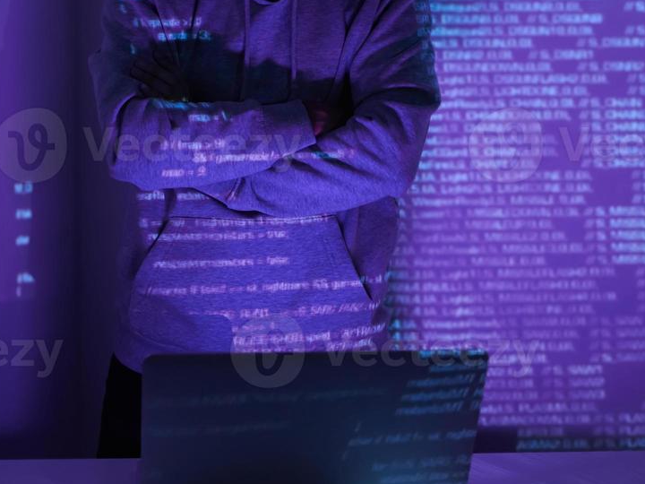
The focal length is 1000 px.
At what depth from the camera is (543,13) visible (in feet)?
8.09

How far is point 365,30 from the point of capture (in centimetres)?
201

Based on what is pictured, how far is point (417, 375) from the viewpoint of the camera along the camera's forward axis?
1.23m

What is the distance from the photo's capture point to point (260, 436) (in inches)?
49.0

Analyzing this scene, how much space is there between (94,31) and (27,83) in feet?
0.83

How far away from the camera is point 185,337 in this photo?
199 centimetres

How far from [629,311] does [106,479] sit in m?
1.54

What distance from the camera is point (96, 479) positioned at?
1.49m

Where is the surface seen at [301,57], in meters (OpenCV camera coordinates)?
(-0.04, -0.37, 2.02)

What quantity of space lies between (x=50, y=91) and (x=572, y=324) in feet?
4.75

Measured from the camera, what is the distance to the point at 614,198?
2529mm

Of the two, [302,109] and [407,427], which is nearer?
[407,427]

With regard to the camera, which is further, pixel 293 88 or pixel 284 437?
pixel 293 88

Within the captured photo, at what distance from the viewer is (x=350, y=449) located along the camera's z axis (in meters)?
1.27

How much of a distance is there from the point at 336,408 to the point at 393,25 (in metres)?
1.00

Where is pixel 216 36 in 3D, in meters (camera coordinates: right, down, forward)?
(-0.22, -0.42, 2.01)

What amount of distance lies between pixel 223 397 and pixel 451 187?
1410 mm

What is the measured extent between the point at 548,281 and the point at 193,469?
1.48 m

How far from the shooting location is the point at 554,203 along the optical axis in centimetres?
253

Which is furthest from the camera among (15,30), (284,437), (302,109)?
(15,30)

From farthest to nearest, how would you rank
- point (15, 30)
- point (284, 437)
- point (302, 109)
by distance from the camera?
point (15, 30), point (302, 109), point (284, 437)

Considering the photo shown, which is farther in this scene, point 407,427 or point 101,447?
point 101,447

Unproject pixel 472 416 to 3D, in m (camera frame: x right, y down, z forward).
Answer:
(0.19, 0.22, 1.26)
